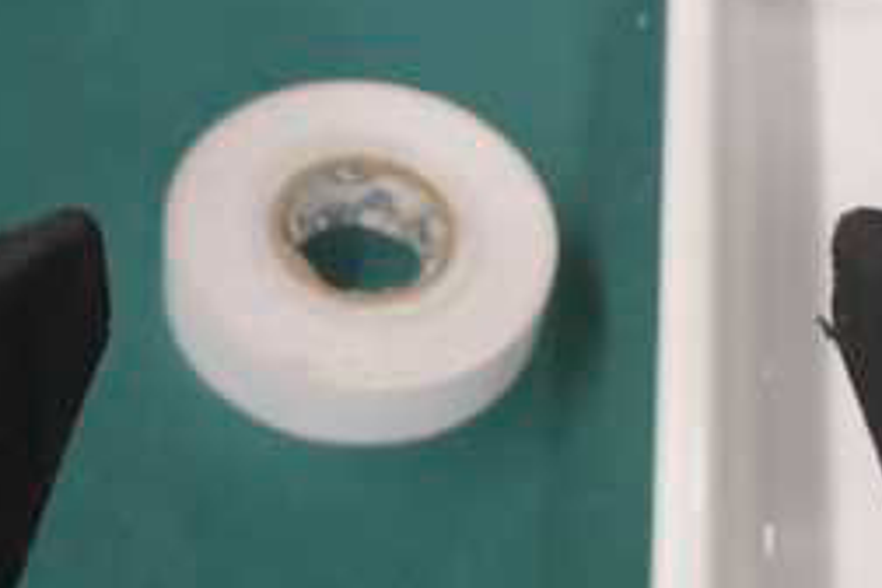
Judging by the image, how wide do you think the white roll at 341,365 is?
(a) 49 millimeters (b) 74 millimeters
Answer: b
